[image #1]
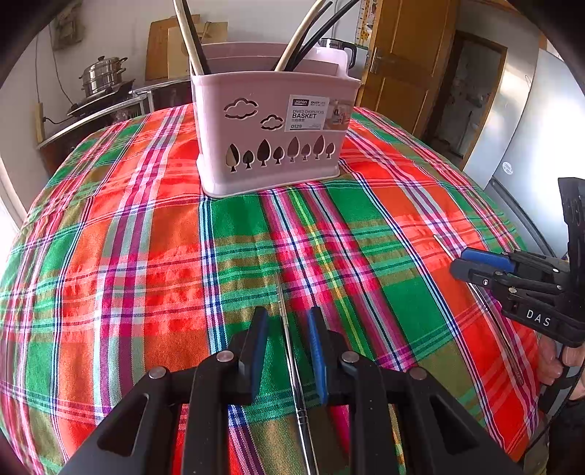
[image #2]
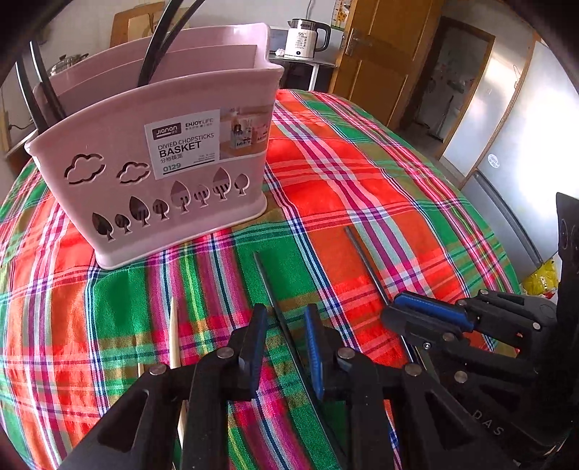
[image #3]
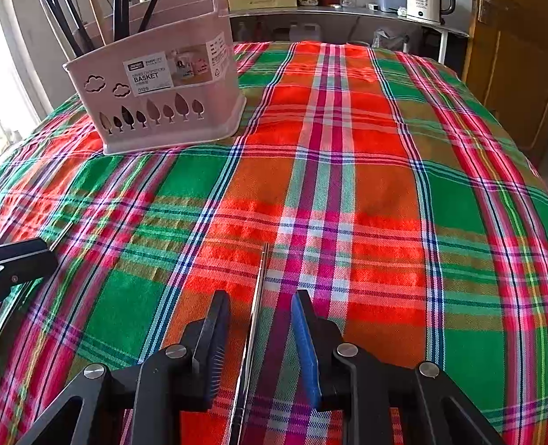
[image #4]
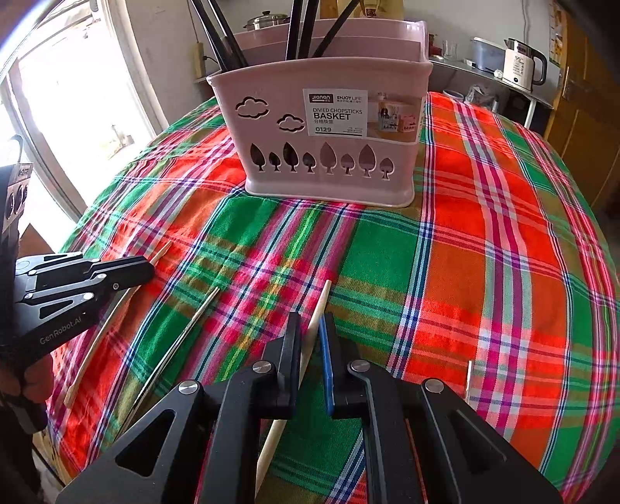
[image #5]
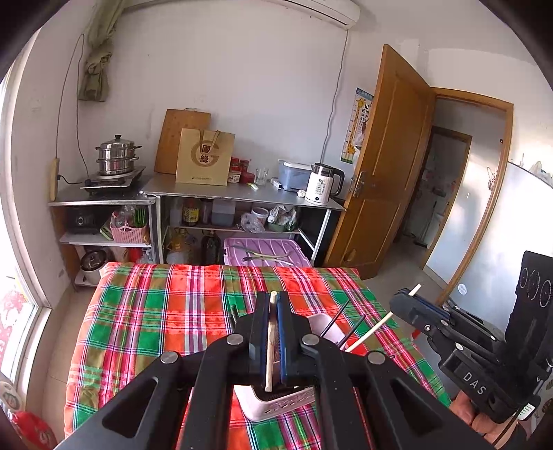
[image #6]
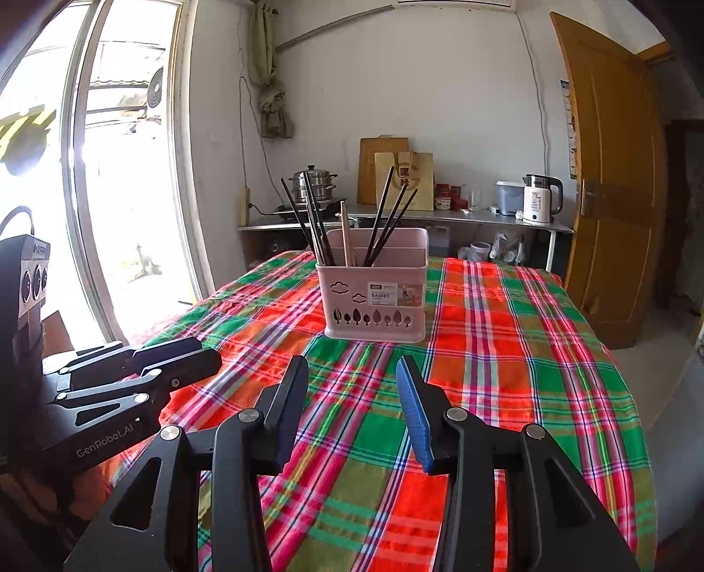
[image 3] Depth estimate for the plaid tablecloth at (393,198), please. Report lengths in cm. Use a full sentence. The plaid tablecloth at (393,198) has a depth from the camera of 16.3 cm.
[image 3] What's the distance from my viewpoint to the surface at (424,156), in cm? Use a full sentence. The surface at (424,156) appears at a camera distance of 18.8 cm.
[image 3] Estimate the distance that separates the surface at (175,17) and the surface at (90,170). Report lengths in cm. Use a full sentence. A straight line from the surface at (175,17) to the surface at (90,170) would be 16.5 cm long.
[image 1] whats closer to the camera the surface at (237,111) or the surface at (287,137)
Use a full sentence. Of the surface at (237,111) and the surface at (287,137), the camera is closer to the surface at (237,111).
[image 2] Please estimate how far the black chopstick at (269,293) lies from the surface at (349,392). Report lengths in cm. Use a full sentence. A string stretched from the black chopstick at (269,293) to the surface at (349,392) would measure 8.2 cm.
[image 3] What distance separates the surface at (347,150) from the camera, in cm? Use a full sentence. The photo places the surface at (347,150) at a depth of 19.7 cm.
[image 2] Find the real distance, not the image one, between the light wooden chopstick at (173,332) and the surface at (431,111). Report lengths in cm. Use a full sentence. The estimated distance from the surface at (431,111) to the light wooden chopstick at (173,332) is 391.6 cm.
